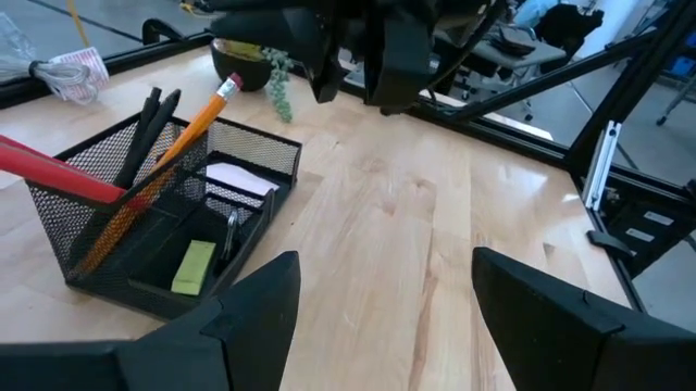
Operator: Suppose a sheet of paper hides the photo's left half. Would most of the yellow-green marker seen at x=197, y=266 be hidden?
Robot: yes
Operator: For someone standing behind the camera and looking the same way, is the orange pencil seen at x=179, y=147 to their left or right?
Robot: left
Operator: Which way, left or right, should you tell someone standing behind the camera and facing the same way to turn so the orange pencil seen at x=179, y=147 is straight ahead?
Robot: left
